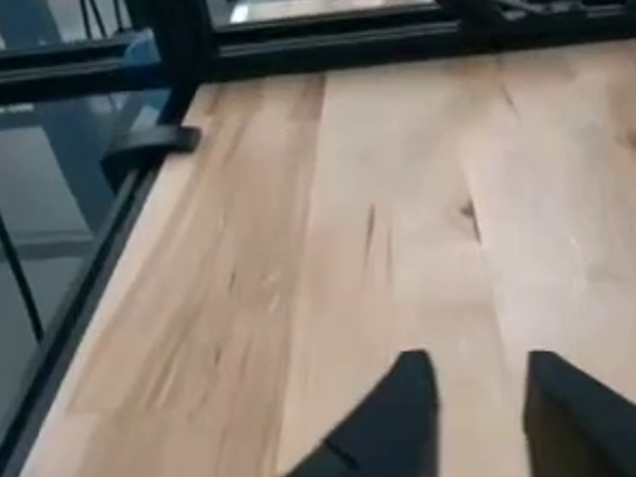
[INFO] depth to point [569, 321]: 28.1 cm
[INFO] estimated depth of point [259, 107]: 50.3 cm
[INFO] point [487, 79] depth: 48.6 cm
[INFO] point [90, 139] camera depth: 133.8 cm
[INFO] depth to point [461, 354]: 27.8 cm
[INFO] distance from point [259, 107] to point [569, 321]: 29.3 cm
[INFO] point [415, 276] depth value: 32.4 cm
